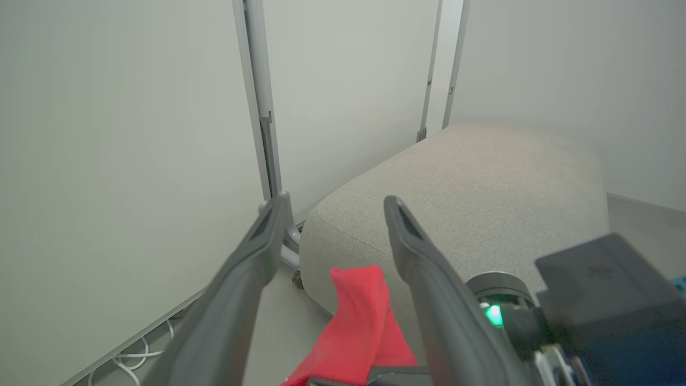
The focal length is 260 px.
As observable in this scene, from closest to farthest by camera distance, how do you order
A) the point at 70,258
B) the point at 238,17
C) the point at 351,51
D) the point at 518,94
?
the point at 70,258
the point at 238,17
the point at 351,51
the point at 518,94

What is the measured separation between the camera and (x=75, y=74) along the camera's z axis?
392 mm

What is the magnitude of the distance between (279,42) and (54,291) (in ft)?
2.33

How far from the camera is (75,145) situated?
1.374ft

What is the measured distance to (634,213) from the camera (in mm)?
1059

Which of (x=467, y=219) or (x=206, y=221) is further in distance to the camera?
(x=206, y=221)

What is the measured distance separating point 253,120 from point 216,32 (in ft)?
0.69

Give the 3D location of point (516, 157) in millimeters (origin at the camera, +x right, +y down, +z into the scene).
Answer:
(496, -77, 734)

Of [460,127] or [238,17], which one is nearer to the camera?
[238,17]

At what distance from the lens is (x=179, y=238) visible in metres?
0.61

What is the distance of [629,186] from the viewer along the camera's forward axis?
1.11 m

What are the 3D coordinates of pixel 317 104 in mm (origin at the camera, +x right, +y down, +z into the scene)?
(-83, -259, 838)

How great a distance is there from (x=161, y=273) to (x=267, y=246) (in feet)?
2.26

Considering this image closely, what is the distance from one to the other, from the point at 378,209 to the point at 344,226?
7.7cm

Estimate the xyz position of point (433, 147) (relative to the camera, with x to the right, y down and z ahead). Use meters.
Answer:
(0.300, -0.125, 0.857)

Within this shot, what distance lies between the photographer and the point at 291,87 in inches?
29.14

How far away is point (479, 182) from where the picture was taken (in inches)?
23.96

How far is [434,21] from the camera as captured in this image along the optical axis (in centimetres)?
126.0

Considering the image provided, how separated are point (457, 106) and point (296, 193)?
1.06m

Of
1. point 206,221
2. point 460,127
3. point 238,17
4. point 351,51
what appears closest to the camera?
point 238,17

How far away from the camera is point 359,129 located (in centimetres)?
106.4

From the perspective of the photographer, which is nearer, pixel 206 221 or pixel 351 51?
pixel 206 221

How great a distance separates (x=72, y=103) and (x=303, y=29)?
0.54 metres
